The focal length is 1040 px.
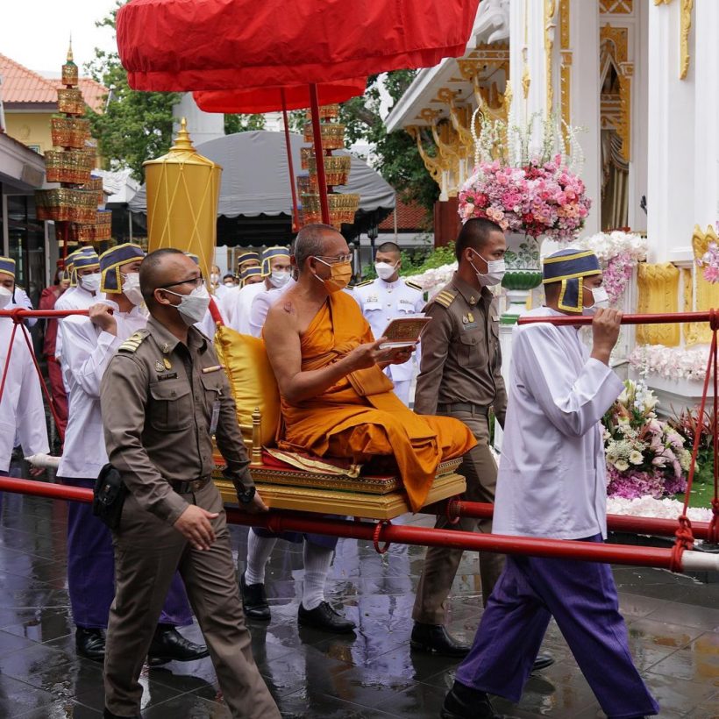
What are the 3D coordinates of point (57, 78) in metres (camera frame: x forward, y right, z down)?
(45.22, -13.07, -12.16)

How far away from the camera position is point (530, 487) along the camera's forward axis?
4.20m

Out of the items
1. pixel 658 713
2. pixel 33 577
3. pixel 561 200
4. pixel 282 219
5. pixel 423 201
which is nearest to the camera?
pixel 658 713

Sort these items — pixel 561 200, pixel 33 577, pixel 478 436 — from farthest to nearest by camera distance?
pixel 561 200 → pixel 33 577 → pixel 478 436

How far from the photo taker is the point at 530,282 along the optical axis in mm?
9617

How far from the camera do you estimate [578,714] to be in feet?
15.0

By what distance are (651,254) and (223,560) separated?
7.09 m

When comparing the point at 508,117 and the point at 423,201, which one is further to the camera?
the point at 423,201

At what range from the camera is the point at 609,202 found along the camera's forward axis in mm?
18062

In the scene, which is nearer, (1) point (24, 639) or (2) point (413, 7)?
(2) point (413, 7)

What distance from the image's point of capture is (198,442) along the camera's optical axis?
417cm

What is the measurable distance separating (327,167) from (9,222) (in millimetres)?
10838

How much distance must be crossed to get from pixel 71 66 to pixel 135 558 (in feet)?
50.2

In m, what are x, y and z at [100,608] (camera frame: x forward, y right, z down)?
(5.45, -1.35, 1.30)

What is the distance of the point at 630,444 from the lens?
7.84 meters

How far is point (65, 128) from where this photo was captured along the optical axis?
680 inches

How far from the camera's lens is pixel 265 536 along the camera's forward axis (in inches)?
235

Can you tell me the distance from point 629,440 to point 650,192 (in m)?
3.19

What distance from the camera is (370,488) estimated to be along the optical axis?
429 centimetres

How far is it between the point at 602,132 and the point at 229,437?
15081 millimetres

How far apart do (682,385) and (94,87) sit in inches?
1685

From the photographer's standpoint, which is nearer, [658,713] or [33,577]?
[658,713]

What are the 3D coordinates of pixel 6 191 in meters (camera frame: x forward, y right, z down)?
(20.42, -6.90, -3.28)
